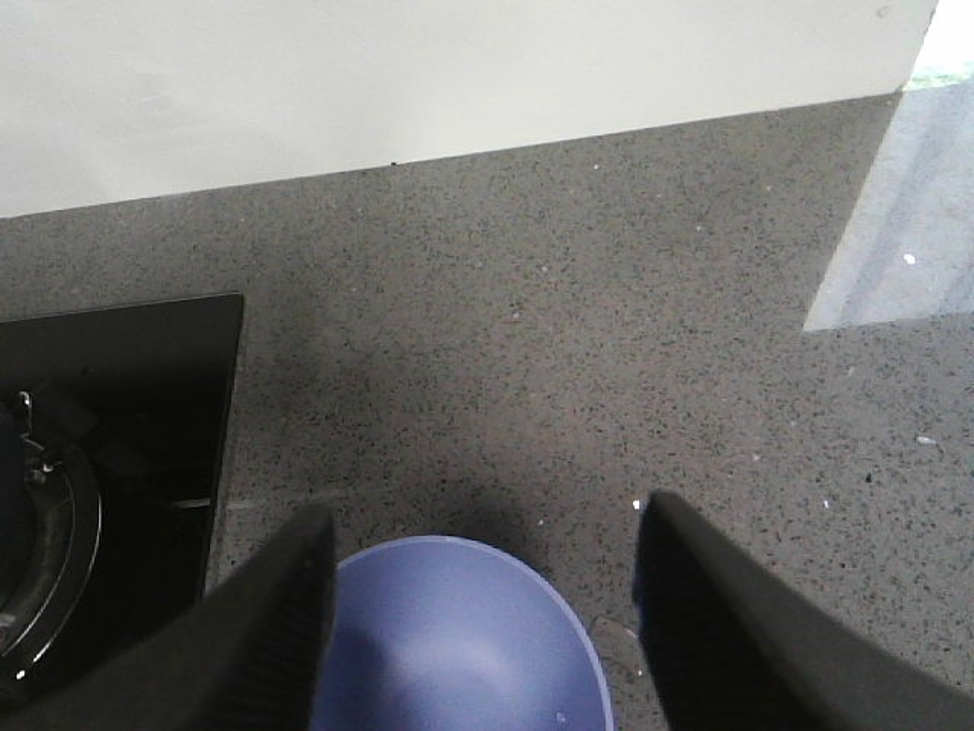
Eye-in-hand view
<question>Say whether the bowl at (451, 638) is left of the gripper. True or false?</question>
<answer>True.</answer>
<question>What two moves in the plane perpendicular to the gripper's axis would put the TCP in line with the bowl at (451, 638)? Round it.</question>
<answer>0.02 m to the left and 0.18 m down.</answer>
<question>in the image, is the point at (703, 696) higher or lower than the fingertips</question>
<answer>Lower.</answer>
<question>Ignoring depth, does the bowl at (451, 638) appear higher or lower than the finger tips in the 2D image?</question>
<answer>Lower.</answer>
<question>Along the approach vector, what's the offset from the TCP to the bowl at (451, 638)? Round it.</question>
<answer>0.19 m.</answer>
